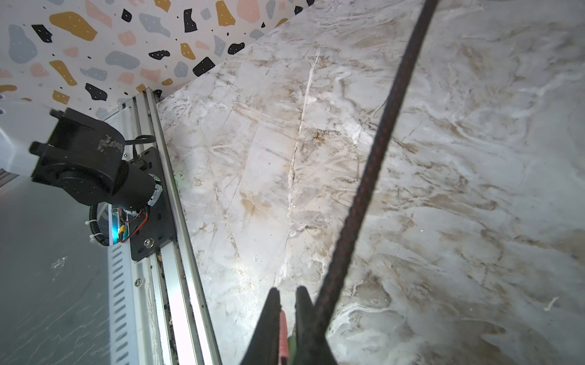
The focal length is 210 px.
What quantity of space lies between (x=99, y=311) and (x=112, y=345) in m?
0.05

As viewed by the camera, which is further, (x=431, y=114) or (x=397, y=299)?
(x=431, y=114)

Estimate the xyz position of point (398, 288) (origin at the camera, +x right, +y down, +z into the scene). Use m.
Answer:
(0.117, 0.107, 0.217)

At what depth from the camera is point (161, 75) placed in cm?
51.9

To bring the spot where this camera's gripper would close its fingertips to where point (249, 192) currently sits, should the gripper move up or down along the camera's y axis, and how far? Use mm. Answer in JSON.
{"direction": "up", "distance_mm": 33}

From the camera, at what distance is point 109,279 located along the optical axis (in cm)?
30.6

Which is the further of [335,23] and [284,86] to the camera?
[335,23]

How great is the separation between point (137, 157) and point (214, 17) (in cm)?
36.0

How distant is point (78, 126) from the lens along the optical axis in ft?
0.80

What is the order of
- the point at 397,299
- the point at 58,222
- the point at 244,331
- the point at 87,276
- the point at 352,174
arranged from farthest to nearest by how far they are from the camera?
the point at 58,222 > the point at 87,276 > the point at 352,174 > the point at 244,331 > the point at 397,299

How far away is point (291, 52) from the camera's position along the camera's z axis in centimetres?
44.3

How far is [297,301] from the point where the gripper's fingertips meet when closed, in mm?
7

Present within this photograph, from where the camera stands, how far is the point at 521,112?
0.27 m

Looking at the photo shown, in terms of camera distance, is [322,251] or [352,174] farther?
[352,174]

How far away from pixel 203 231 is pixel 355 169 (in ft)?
0.78

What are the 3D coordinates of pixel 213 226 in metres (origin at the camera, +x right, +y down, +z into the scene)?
(-0.111, 0.064, 0.305)

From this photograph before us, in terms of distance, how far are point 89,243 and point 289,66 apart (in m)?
0.47

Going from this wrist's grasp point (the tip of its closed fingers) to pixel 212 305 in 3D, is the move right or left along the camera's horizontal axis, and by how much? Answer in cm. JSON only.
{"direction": "left", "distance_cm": 9.3}

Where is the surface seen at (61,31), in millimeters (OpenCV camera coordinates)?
(-437, -271, 396)

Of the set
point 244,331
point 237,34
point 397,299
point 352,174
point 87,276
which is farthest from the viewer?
point 237,34

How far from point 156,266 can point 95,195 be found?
0.12 m

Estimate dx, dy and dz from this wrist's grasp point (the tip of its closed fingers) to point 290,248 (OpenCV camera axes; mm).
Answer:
(4, 31, 169)

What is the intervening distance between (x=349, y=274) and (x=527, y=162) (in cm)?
24.2

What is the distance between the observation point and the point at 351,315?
0.22m

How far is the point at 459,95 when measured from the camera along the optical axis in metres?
0.30

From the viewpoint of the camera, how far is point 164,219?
32.0 centimetres

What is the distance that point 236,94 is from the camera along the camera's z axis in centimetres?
42.6
